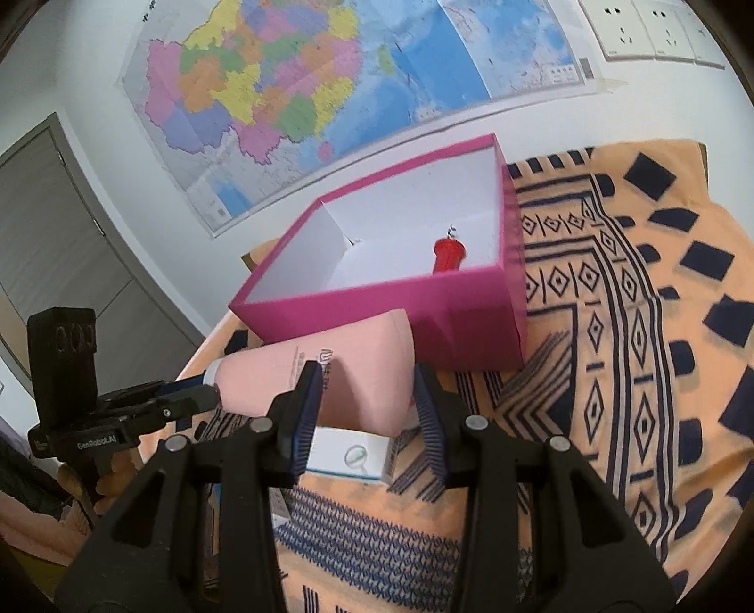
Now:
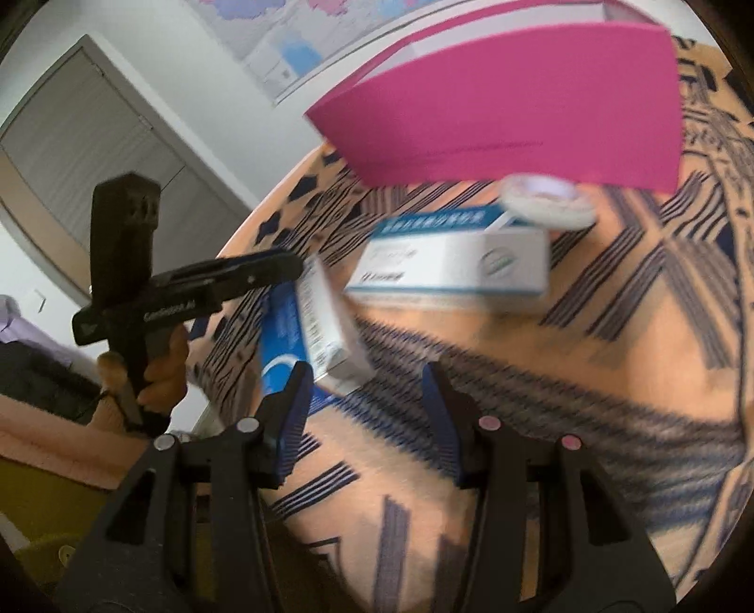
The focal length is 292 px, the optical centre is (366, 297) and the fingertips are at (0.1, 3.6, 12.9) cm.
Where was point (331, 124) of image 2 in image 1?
[250, 312]
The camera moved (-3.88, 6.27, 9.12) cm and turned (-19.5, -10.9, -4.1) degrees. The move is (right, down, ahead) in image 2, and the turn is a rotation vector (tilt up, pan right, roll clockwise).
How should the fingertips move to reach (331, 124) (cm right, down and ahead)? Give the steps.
Match in image 1: (250, 312)
Lens distortion: too large to triangulate
Depth by eye ≈ 22.2 cm
Right of the camera ≈ -3.0 cm
Down from the camera ≈ -15.2 cm
From the fingertips = (right, down, depth) − fingertips = (-3.0, -15.2, 22.2) − (0.1, 3.6, 12.9) = (-3.1, -18.8, 9.3) cm
Would the fingertips close on that exact spot? no
